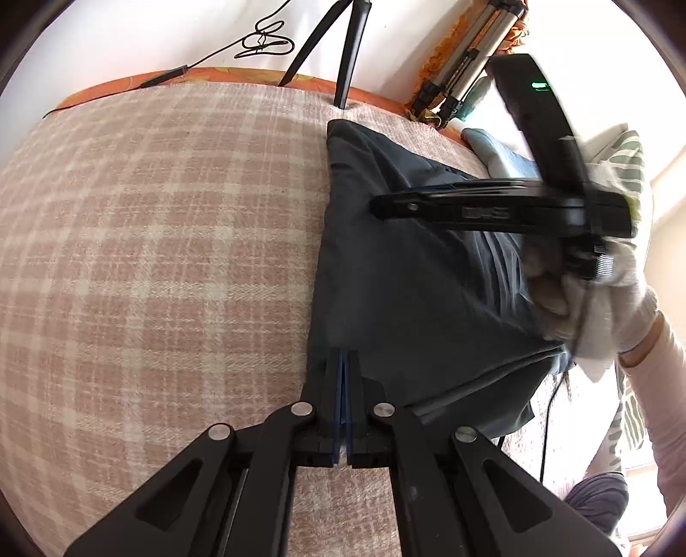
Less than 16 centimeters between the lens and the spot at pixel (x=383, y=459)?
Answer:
yep
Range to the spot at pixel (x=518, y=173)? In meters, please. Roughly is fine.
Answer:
approx. 0.37 meters
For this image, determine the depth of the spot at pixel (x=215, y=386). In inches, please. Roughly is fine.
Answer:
approx. 4 inches
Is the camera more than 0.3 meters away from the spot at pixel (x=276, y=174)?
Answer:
nope
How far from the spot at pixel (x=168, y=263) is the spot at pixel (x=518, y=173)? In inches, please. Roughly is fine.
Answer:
approx. 21 inches
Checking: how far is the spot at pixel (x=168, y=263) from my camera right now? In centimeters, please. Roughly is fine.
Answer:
approx. 12 centimeters
